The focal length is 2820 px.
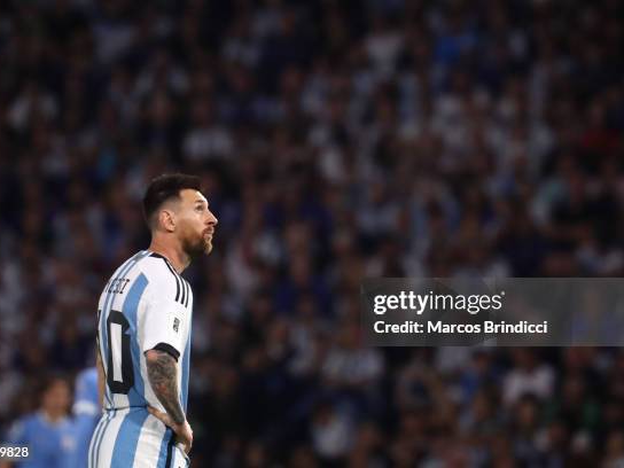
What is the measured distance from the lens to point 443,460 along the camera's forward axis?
2191 cm

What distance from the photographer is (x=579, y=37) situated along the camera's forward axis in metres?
27.5

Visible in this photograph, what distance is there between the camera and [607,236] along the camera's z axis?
24201mm

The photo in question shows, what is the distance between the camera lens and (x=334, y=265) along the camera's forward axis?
2552 cm

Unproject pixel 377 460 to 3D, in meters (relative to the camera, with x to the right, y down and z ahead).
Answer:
(0.52, 1.80, 22.42)

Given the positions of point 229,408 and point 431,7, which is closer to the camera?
point 229,408

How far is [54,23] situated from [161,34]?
1754 mm

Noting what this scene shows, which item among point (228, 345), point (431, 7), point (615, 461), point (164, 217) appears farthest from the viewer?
point (431, 7)

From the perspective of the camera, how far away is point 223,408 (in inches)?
920

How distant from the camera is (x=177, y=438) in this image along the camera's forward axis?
11.2 meters

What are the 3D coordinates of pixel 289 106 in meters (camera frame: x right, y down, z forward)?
(-0.23, -1.31, 28.81)

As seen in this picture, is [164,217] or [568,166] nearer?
[164,217]

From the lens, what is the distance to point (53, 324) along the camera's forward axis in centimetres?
2664

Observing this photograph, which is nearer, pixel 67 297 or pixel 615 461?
pixel 615 461

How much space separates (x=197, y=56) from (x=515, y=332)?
48.0 feet

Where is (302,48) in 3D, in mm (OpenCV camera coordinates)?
(-103, -1962, 29859)

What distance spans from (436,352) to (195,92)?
7.27 metres

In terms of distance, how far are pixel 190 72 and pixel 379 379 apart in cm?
789

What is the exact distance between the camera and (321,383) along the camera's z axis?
23.7 metres

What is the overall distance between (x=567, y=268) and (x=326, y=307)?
2.74 metres

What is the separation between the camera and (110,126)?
3002 cm

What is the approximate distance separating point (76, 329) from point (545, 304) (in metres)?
9.71

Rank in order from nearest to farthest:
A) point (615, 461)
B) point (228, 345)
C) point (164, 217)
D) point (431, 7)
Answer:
1. point (164, 217)
2. point (615, 461)
3. point (228, 345)
4. point (431, 7)
